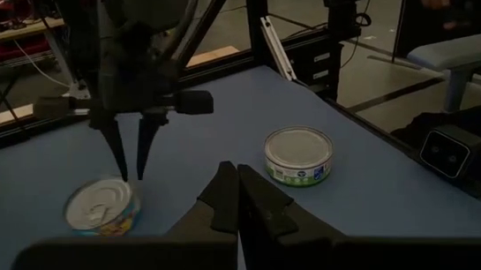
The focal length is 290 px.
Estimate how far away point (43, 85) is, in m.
3.046
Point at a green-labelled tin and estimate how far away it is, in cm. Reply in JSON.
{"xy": [298, 147], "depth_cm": 35.8}
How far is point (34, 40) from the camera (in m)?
3.121
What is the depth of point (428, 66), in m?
0.566
